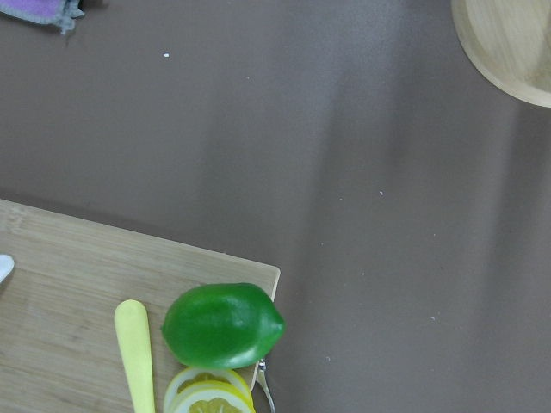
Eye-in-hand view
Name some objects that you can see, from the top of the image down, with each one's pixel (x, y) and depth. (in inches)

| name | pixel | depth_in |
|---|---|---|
| round wooden plate | [508, 41] | 10.3 |
| light green knife handle | [131, 319] | 10.2 |
| wooden cutting board | [59, 353] | 10.7 |
| yellow lemon slice | [189, 376] | 10.1 |
| silver metal utensil | [261, 379] | 10.6 |

